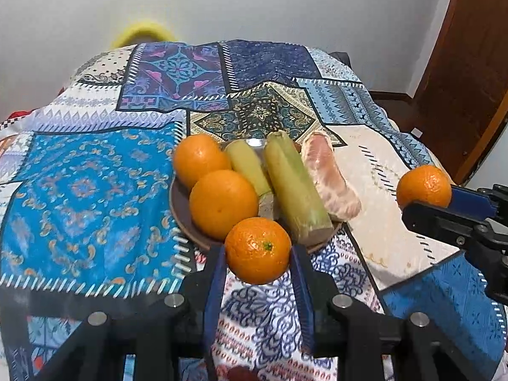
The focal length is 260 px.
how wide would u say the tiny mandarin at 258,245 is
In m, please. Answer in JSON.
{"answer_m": 0.030}
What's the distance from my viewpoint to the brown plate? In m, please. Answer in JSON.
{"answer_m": 0.254}
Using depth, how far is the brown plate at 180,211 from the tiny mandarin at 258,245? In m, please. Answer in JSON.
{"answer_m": 0.160}
